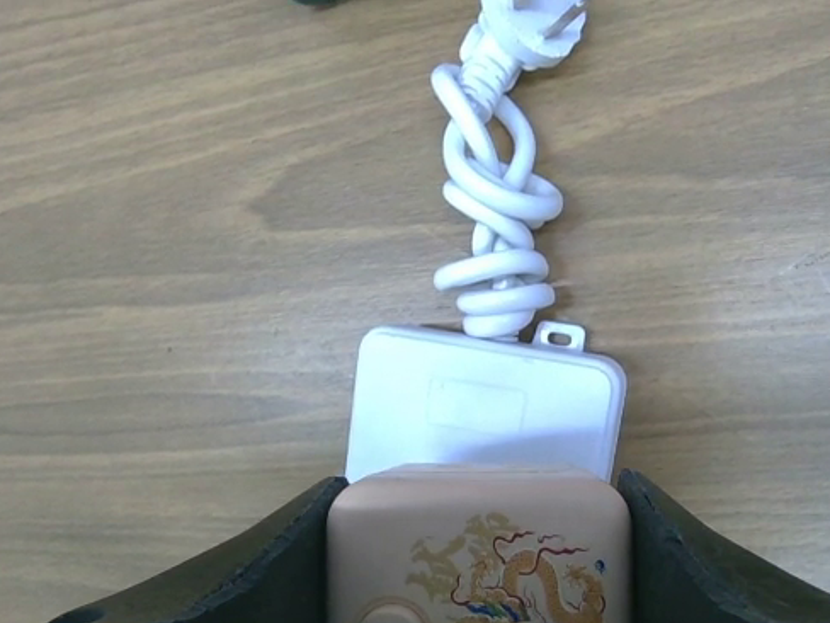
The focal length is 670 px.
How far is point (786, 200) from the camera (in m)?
0.20
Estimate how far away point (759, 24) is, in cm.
19.5
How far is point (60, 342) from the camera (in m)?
0.26
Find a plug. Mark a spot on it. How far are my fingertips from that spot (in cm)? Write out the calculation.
Where the fingertips would meet: pixel (485, 491), depth ≈ 14.9 cm
Plug: pixel (536, 26), depth ≈ 19.6 cm
Ahead = object depth - fingertip depth = 19.6 - 14.9 = 4.7 cm
Right of the fingertips ≈ 1.3 cm
Down from the fingertips ≈ -13.0 cm
Distance = √(ahead² + right² + down²) = √(4.7² + 1.3² + (-13.0)²) = 13.9 cm
